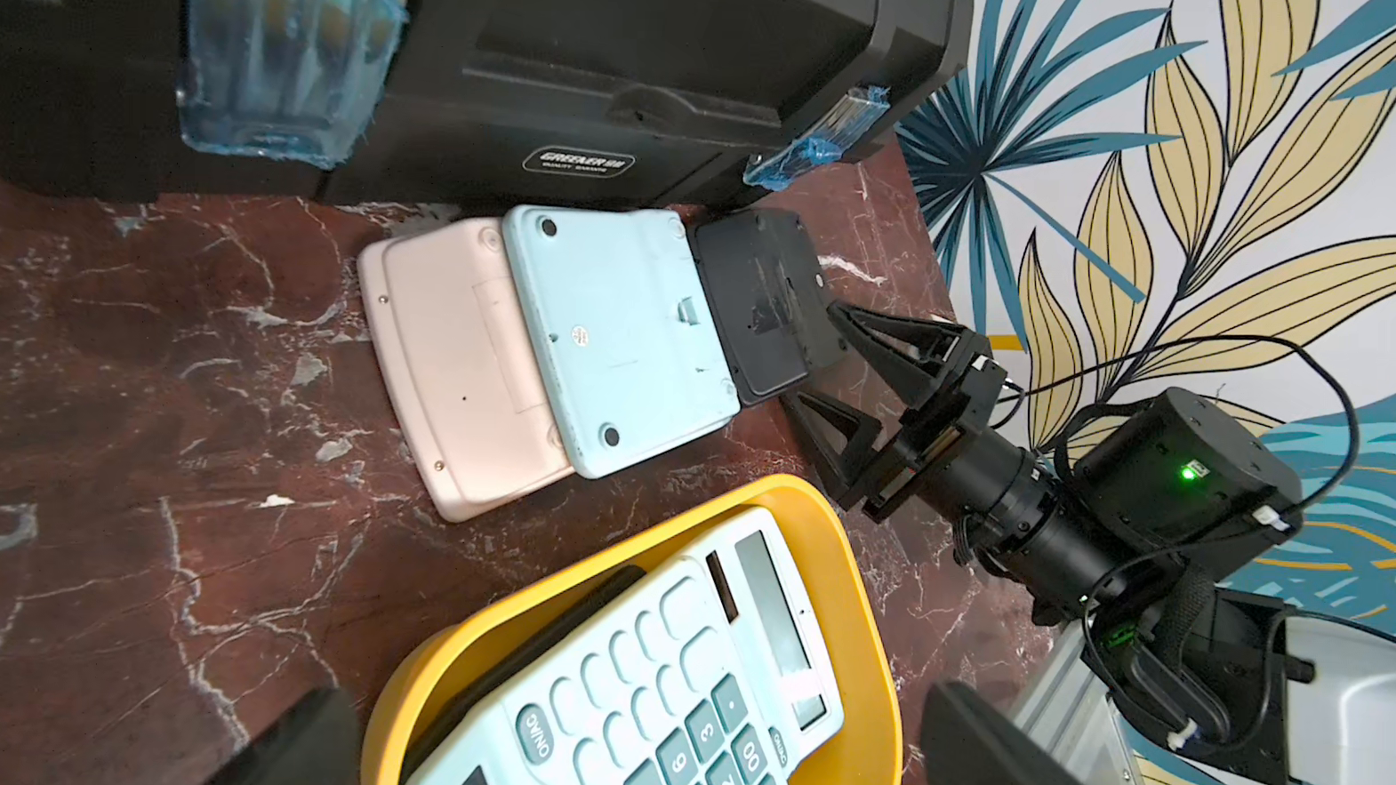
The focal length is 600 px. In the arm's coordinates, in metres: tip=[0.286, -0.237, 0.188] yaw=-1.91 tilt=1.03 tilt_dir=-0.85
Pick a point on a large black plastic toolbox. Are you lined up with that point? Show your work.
Large black plastic toolbox: pixel (660, 23)
Going straight down, the gripper lands at: (342, 659)
Offset right in the picture ≈ 0.033 m
Offset up in the picture ≈ 0.192 m
Picture right, in the arm's axes = (cos(yaw), sin(yaw)) = (cos(-1.91), sin(-1.91)) = (-0.333, -0.943)
Picture up, in the arm's axes = (-sin(yaw), cos(yaw)) = (0.943, -0.333)
Move = offset right × picture right + offset up × picture up = 0.033 × (-0.333, -0.943) + 0.192 × (0.943, -0.333) = (0.170, -0.095) m
New position = tip + move = (0.286, -0.237) + (0.170, -0.095) = (0.456, -0.332) m
Distance to move = √(0.170² + (-0.095)²) = 0.195 m
Lined up (within 0.02 m)? 0.195 ≥ 0.02, so no
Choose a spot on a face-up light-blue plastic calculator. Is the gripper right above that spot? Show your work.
Face-up light-blue plastic calculator: pixel (670, 744)
Going straight down, the gripper lands at: (342, 659)
Offset right in the picture ≈ 0.106 m
Offset up in the picture ≈ -0.029 m
Picture right, in the arm's axes = (cos(yaw), sin(yaw)) = (cos(-1.91), sin(-1.91)) = (-0.333, -0.943)
Picture up, in the arm's axes = (-sin(yaw), cos(yaw)) = (0.943, -0.333)
Move = offset right × picture right + offset up × picture up = 0.106 × (-0.333, -0.943) + (-0.029) × (0.943, -0.333) = (-0.063, -0.090) m
New position = tip + move = (0.286, -0.237) + (-0.063, -0.090) = (0.223, -0.327) m
Distance to move = √((-0.063)² + (-0.090)²) = 0.110 m
Lined up (within 0.02 m)? 0.110 ≥ 0.02, so no
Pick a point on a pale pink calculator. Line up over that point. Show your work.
Pale pink calculator: pixel (449, 377)
Going straight down, the gripper lands at: (342, 659)
Offset right in the picture ≈ 0.019 m
Offset up in the picture ≈ 0.103 m
Picture right, in the arm's axes = (cos(yaw), sin(yaw)) = (cos(-1.91), sin(-1.91)) = (-0.333, -0.943)
Picture up, in the arm's axes = (-sin(yaw), cos(yaw)) = (0.943, -0.333)
Move = offset right × picture right + offset up × picture up = 0.019 × (-0.333, -0.943) + 0.103 × (0.943, -0.333) = (0.091, -0.052) m
New position = tip + move = (0.286, -0.237) + (0.091, -0.052) = (0.377, -0.289) m
Distance to move = √(0.091² + (-0.052)²) = 0.105 m
Lined up before the move (within 0.02 m)? 0.105 ≥ 0.02, so no
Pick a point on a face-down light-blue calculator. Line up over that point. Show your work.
Face-down light-blue calculator: pixel (613, 337)
Going straight down, the gripper lands at: (342, 659)
Offset right in the picture ≈ 0.083 m
Offset up in the picture ≈ 0.128 m
Picture right, in the arm's axes = (cos(yaw), sin(yaw)) = (cos(-1.91), sin(-1.91)) = (-0.333, -0.943)
Picture up, in the arm's axes = (-sin(yaw), cos(yaw)) = (0.943, -0.333)
Move = offset right × picture right + offset up × picture up = 0.083 × (-0.333, -0.943) + 0.128 × (0.943, -0.333) = (0.093, -0.121) m
New position = tip + move = (0.286, -0.237) + (0.093, -0.121) = (0.379, -0.358) m
Distance to move = √(0.093² + (-0.121)²) = 0.153 m
Lined up before the move (within 0.02 m)? 0.153 ≥ 0.02, so no
